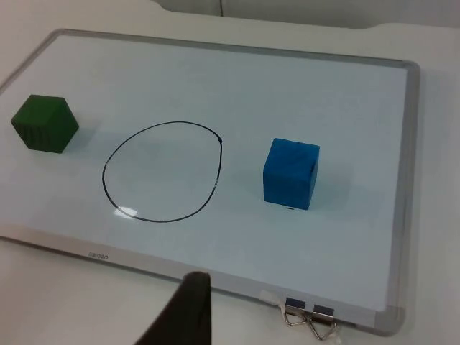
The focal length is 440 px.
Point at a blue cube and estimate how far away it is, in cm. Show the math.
Pixel: (291, 173)
Edges: (284, 205), (295, 142)
Span in pixels = sqrt((295 - 284)^2 + (205 - 142)^2) = 64 px
Physical span: about 6.6 cm
Depth = focal length * physical span / span in pixels = 440 * 6.6 / 64 = 45.4 cm
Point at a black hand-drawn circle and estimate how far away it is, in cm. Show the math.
Pixel: (163, 172)
Edges: (102, 172), (219, 172)
Span in pixels = 219 - 102 = 117 px
Physical span: about 13.9 cm
Depth = focal length * physical span / span in pixels = 440 * 13.9 / 117 = 52.3 cm
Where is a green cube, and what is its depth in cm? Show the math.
Pixel: (43, 122)
Edges: (27, 147), (64, 99)
Span in pixels = sqrt((64 - 27)^2 + (147 - 99)^2) = 61 px
Physical span: about 7.6 cm
Depth = focal length * physical span / span in pixels = 440 * 7.6 / 61 = 54.8 cm
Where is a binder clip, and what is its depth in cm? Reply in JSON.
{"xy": [305, 316], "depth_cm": 38.3}
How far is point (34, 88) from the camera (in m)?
0.642
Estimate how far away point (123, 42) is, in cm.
70.1
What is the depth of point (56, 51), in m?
0.703
